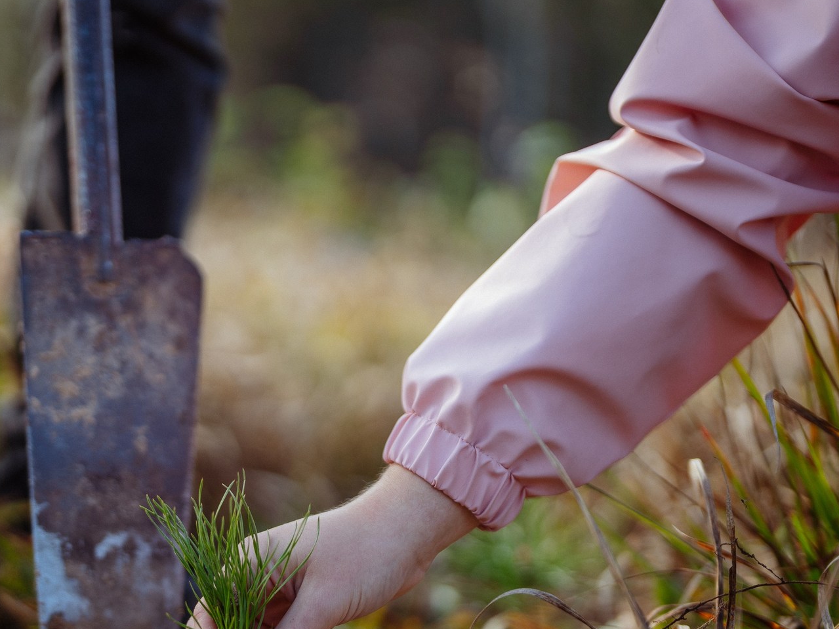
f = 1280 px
The shovel blade at [107, 464] and the elastic cuff at [456, 469] are 0.232m apart.
At full length, the elastic cuff at [456, 469] measures close to 0.066m.
The elastic cuff at [456, 469] lies at roughly 0.560m from the camera.
